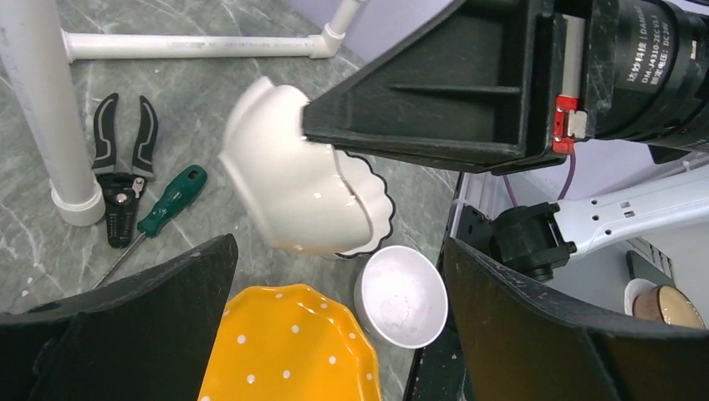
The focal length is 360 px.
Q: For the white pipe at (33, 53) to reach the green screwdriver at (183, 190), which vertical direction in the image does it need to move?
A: down
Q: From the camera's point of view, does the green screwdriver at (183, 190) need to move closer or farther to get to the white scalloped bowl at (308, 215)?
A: closer
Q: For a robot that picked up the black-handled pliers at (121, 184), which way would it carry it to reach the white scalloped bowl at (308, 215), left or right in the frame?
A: right
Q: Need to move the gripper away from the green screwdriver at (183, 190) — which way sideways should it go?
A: right
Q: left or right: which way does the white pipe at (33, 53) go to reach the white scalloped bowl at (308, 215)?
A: right
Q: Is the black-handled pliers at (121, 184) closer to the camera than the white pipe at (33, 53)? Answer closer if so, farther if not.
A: farther
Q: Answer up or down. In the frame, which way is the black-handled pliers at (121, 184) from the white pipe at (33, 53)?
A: down
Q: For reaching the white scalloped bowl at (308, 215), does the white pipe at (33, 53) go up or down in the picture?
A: down
